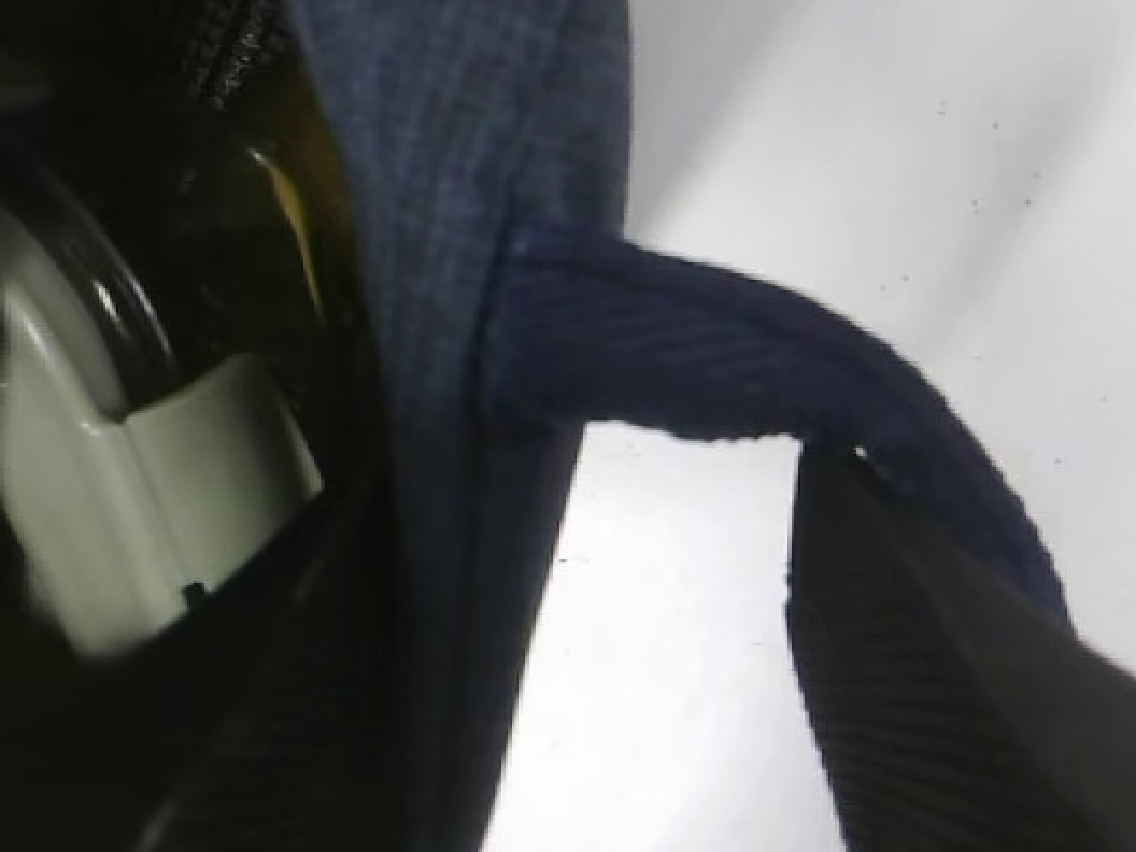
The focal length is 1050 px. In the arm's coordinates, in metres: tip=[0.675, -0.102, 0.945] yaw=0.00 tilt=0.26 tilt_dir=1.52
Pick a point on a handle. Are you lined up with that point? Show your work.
Handle: at (779, 358)
Where the gripper would land: (583, 300)
Offset right in the picture ≈ 0.016 m
Offset up in the picture ≈ 0.023 m, ignoring height (the point only appears below the landing spot because of the viewpoint)
Picture right, in the arm's axes = (cos(yaw), sin(yaw)) = (cos(0.00), sin(0.00)) = (1.000, 0.000)
Picture up, in the arm's axes = (-sin(yaw), cos(yaw)) = (0.000, 1.000)
Move = offset right · picture right + offset up · picture up = 0.016 · (1.000, 0.000) + 0.023 · (0.000, 1.000) = (0.016, 0.023) m
Goal = tip + move = (0.675, -0.102) + (0.016, 0.023) = (0.691, -0.079) m
Length of the move = √(0.016² + 0.023²) = 0.028 m
Lined up (within 0.02 m)? 0.028 ≥ 0.02, so no
